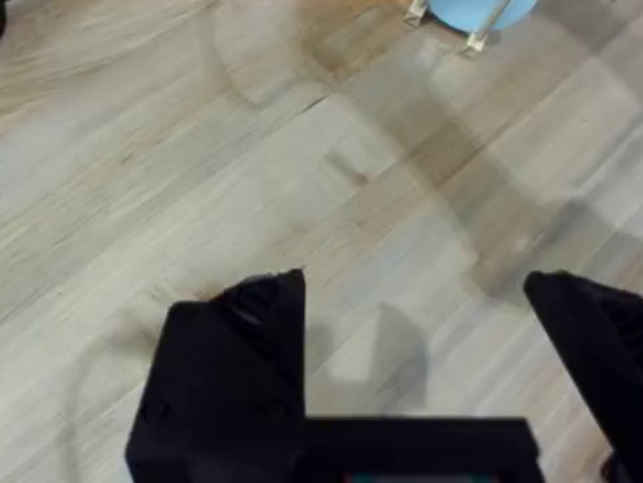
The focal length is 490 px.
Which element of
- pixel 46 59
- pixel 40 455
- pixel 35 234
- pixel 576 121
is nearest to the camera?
pixel 40 455

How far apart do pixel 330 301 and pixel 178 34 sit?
0.28 meters

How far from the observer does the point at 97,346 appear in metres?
0.37

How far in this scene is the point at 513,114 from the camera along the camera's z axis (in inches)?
19.78

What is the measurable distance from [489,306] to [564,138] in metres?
0.20

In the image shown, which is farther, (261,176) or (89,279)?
(261,176)

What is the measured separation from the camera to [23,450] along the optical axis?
342 millimetres

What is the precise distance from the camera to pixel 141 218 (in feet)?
1.31

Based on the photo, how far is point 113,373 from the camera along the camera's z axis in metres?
0.37

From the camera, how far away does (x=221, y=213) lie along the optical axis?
0.42m

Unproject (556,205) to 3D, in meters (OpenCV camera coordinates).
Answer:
(0.229, -0.035, 0.485)

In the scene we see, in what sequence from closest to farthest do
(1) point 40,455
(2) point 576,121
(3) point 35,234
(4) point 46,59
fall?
(1) point 40,455 → (3) point 35,234 → (4) point 46,59 → (2) point 576,121

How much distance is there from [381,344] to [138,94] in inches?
11.95

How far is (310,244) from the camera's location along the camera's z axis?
424mm

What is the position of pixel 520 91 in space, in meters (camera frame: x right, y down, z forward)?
(0.205, -0.154, 0.511)

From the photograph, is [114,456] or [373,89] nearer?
[114,456]

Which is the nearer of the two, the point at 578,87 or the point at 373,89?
the point at 373,89

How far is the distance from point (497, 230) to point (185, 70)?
32.5 centimetres

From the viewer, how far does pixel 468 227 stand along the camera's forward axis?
46.0cm

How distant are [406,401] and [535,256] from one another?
0.19m

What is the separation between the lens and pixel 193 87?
44.0cm

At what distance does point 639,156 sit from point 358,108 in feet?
1.00

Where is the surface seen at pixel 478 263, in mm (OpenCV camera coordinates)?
(144, 20, 452)
